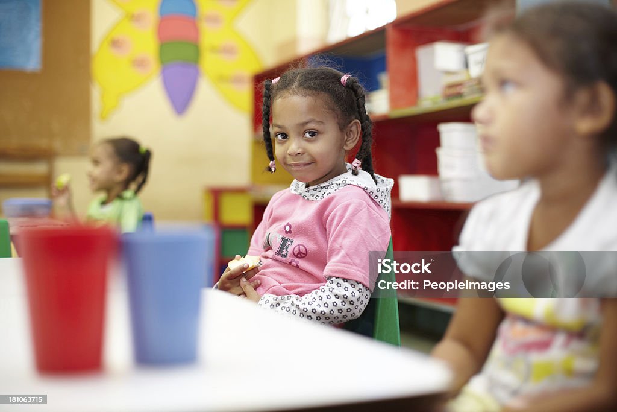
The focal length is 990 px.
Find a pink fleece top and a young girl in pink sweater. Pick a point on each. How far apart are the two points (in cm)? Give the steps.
Pink fleece top: pixel (319, 239), depth: about 202.0 cm
Young girl in pink sweater: pixel (317, 201), depth: about 204.8 cm
Gap in the image plane: about 7.7 cm
Depth gap = 204.8 - 202.0 = 2.8 cm
Distance = sqrt(gap in the image plane^2 + depth gap^2) = sqrt(7.7^2 + 2.8^2) = 8.2 cm
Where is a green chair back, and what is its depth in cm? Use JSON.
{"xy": [381, 313], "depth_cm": 190.7}
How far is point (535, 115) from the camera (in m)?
1.338
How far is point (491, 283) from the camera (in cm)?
143.4
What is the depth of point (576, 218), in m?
1.347
